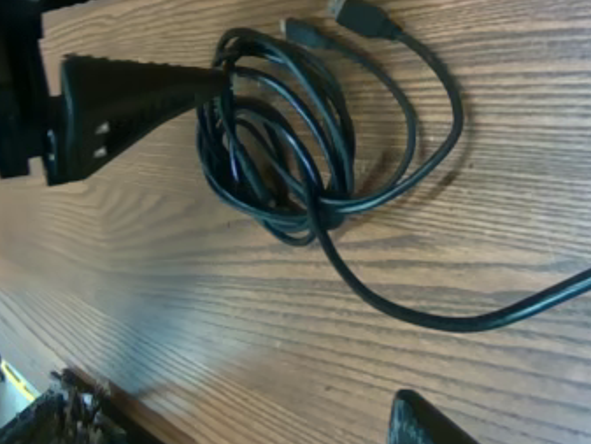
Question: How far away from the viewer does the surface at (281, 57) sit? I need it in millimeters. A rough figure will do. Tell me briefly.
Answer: Maybe 307 mm.

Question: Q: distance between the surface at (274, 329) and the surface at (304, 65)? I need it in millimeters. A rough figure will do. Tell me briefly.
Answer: About 162 mm, straight-line.

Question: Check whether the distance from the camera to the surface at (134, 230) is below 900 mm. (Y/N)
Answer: Y

